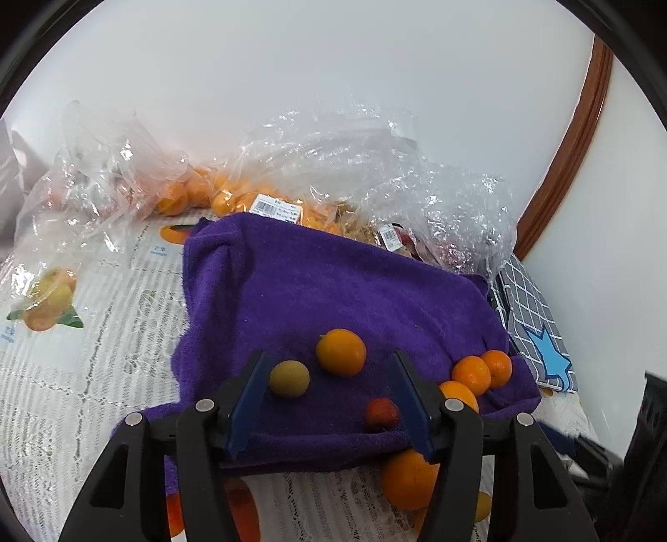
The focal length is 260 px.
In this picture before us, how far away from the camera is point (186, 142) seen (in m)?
0.278

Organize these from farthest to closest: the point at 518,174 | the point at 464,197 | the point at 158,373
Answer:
the point at 518,174 → the point at 464,197 → the point at 158,373

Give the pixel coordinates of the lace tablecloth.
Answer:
(84,355)

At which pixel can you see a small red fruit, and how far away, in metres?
(382, 414), 0.142 metres

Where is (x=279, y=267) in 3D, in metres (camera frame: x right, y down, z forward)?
(-0.048, -0.021, 0.242)

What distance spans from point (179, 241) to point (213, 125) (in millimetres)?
188

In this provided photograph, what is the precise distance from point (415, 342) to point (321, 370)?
0.110m

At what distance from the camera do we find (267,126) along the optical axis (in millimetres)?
286

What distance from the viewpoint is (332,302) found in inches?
9.28

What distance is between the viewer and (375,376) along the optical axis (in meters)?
0.190

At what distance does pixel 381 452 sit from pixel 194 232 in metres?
0.243

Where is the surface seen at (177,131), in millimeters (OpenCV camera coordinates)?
(-214, -221, 263)

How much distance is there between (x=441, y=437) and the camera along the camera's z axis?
0.066 metres

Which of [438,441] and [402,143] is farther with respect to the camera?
[402,143]

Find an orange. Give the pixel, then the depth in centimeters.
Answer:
(341,351), 16.2 centimeters

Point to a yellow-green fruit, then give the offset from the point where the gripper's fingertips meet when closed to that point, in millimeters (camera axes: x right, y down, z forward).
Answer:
(289, 378), offset (-23, 17, 10)

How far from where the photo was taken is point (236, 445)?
2.61 inches

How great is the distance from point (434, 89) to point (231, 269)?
1.361 ft

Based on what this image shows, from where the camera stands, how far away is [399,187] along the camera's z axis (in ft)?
1.154

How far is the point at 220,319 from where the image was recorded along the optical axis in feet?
0.501

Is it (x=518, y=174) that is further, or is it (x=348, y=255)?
(x=518, y=174)

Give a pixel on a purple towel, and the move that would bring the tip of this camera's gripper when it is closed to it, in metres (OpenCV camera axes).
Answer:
(334, 284), offset (0.005, -0.040, 0.127)
